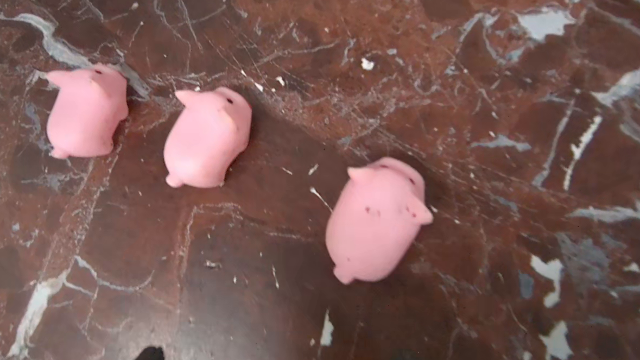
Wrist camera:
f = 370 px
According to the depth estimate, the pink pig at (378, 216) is 0.133 m from the camera.
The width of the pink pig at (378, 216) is 0.037 m.
